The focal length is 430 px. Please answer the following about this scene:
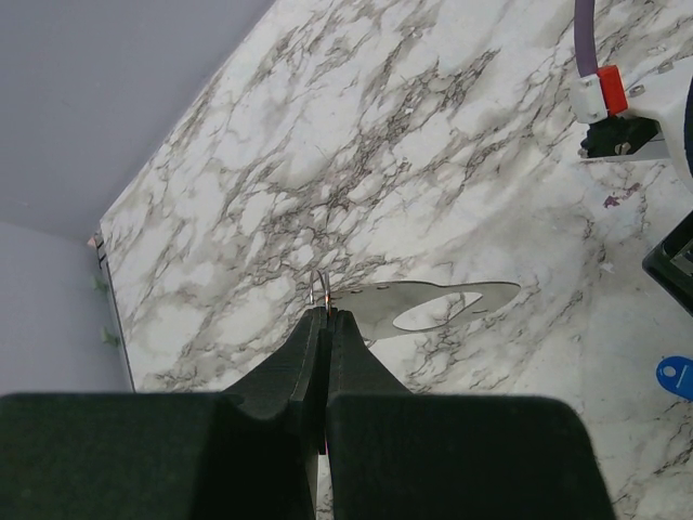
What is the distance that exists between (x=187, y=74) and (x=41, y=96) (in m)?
0.18

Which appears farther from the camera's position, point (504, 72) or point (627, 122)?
point (504, 72)

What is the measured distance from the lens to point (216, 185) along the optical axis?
538 millimetres

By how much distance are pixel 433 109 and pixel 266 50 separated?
0.28m

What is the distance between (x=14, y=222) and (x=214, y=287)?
39.7cm

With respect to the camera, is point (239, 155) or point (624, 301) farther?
point (239, 155)

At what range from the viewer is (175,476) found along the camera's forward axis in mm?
30

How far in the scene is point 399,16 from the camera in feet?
1.44

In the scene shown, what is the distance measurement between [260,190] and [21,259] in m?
0.40

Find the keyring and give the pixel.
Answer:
(318,288)

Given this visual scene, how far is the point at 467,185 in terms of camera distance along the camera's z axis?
0.35 metres

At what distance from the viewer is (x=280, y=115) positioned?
0.50m

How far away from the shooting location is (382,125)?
41.5 cm

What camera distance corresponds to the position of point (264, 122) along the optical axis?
1.692 ft

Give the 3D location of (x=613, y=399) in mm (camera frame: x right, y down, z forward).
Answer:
(164, 83, 262)

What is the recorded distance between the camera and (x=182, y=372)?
486 millimetres

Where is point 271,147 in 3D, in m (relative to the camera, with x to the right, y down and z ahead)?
(-0.093, -0.138, 0.498)

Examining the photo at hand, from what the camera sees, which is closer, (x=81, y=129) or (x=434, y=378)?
(x=434, y=378)
